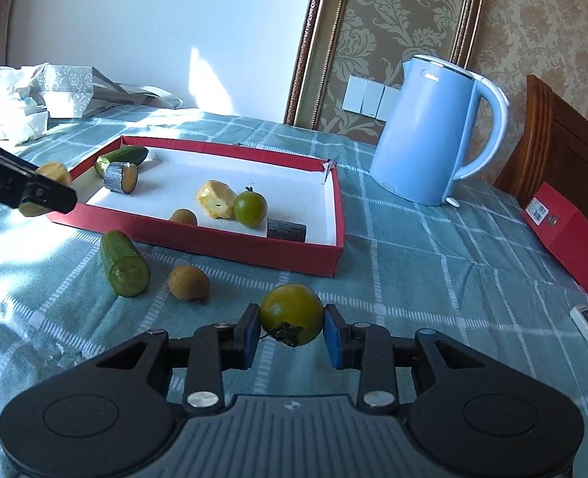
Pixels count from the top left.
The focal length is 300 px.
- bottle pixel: Bottle not visible
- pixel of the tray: (198, 236)
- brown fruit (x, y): (188, 283)
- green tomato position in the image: (291, 308)
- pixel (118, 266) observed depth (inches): 7.7
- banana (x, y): No banana visible
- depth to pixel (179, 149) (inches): 15.5
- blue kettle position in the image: (430, 132)
